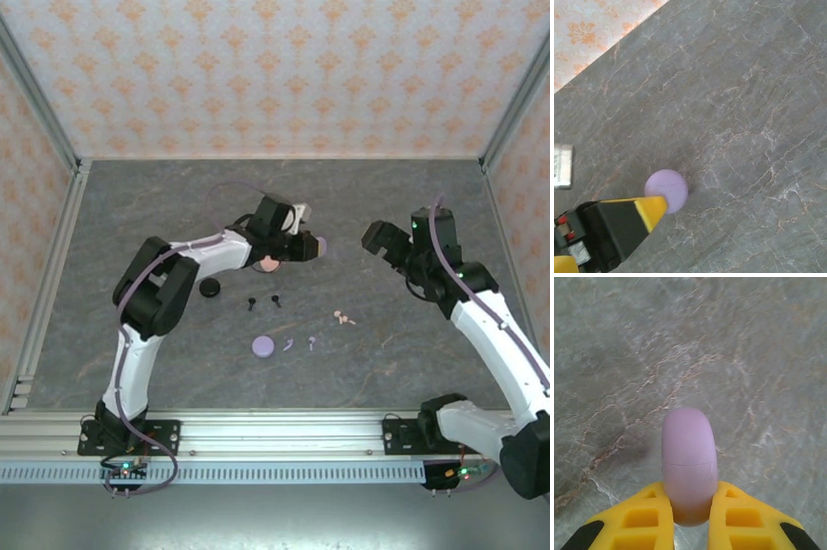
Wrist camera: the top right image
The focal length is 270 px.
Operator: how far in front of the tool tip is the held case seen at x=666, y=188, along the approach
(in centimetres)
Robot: 18.8 centimeters.
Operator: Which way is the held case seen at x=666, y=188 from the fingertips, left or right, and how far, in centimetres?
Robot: Left: 5.0 centimeters.
